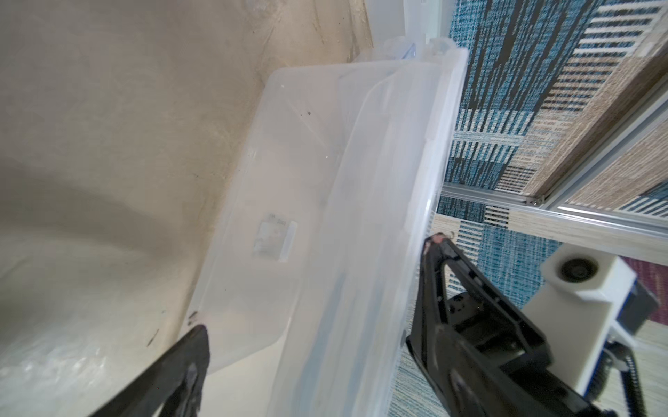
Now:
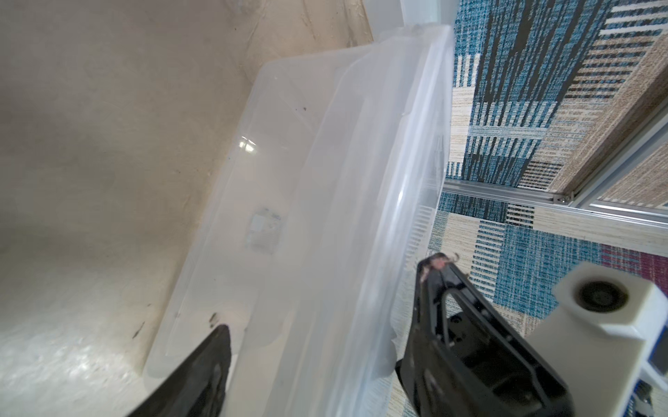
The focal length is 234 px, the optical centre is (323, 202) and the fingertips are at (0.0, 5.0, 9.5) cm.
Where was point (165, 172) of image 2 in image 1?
[183, 176]
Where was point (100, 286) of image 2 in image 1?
[118, 296]
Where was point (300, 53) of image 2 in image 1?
[309, 60]
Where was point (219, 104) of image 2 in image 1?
[235, 108]
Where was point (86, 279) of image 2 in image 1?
[104, 289]
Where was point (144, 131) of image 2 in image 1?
[166, 135]
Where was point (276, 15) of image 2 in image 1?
[290, 19]
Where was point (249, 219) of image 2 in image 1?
[258, 225]
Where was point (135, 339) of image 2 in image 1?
[150, 347]
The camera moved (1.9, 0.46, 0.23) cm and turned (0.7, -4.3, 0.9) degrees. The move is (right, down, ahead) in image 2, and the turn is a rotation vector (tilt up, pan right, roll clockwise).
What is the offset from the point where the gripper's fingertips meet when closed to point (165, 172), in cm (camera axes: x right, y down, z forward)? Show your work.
Match in image 1: (183, 176)
Lens distortion: small
With the camera's turn undone = (183, 176) rotated by (-0.7, 4.3, -0.9) degrees = (206, 182)
Shift in x = 206 − 165 = 41 px
Pixels from centre = 206 − 323 = -117 px
Depth = (focal length × move right − pixels from centre × move ahead) / shift = (234 × 1.9 − (-117) × 0.23) / 41 = (444.6 − (-26.91)) / 41 = 471.51 / 41 = 11.5 cm
Right of the camera = (x − centre x) × depth / focal length = (165 − 323) × 11.5 / 234 = -7.8 cm
Down from the camera = (y − centre y) × depth / focal length = (172 − 202) × 11.5 / 234 = -1.5 cm
Offset = (right, down, depth) − fingertips = (-7.8, -1.5, 11.5) − (0.0, 5.0, 9.5) = (-7.8, -6.5, 2.0) cm
Between the fingers? no
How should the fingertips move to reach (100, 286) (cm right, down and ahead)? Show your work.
Match in image 1: (118, 296)
Lens distortion: small
With the camera's turn undone = (118, 296) rotated by (-0.7, 4.3, -0.9) degrees = (148, 297)
Shift in x = 148 − 100 = 48 px
Pixels from centre = 148 − 323 = -175 px
Depth = (focal length × move right − pixels from centre × move ahead) / shift = (234 × 1.9 − (-175) × 0.23) / 48 = (444.6 − (-40.25)) / 48 = 484.85 / 48 = 10.1 cm
Right of the camera ≈ -9.7 cm
Down from the camera ≈ 3.4 cm
Offset = (right, down, depth) − fingertips = (-9.7, 3.4, 10.1) − (0.0, 5.0, 9.5) = (-9.7, -1.6, 0.6) cm
Between the fingers? no
